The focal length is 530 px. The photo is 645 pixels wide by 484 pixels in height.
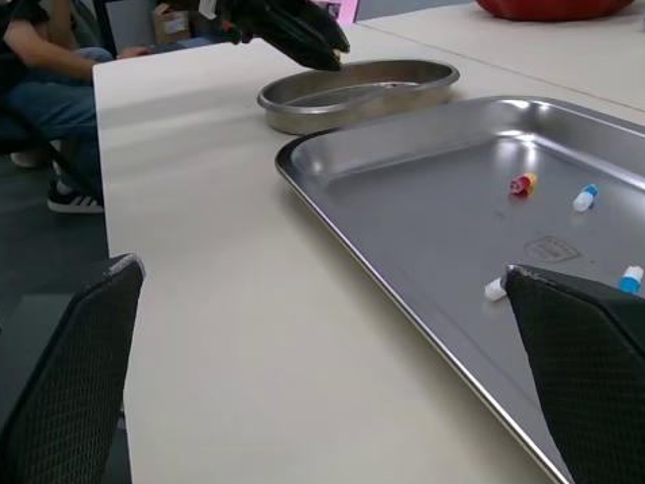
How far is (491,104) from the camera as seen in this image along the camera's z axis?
0.382 m

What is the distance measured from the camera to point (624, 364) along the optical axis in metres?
0.072

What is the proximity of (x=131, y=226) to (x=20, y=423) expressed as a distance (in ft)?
0.902

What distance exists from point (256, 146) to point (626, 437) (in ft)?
1.198

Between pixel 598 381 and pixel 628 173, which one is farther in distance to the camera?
pixel 628 173

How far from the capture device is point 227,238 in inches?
11.59

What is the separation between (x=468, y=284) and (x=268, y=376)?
10.1 cm

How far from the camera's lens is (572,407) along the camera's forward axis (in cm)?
8.3

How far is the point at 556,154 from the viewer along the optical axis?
365 millimetres

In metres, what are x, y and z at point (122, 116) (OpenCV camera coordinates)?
(-0.198, -0.124, 0.506)

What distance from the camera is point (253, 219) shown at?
1.023 ft

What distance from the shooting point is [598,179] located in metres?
0.329

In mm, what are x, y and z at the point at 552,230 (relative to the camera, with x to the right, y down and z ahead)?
(119, -6, 281)

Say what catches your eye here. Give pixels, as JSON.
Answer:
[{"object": "seated person", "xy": [57, 91]}]

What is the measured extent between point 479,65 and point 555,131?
239 millimetres

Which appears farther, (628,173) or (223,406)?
(628,173)

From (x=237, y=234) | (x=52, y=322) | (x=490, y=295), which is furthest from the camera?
(x=237, y=234)

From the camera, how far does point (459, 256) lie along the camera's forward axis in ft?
0.865
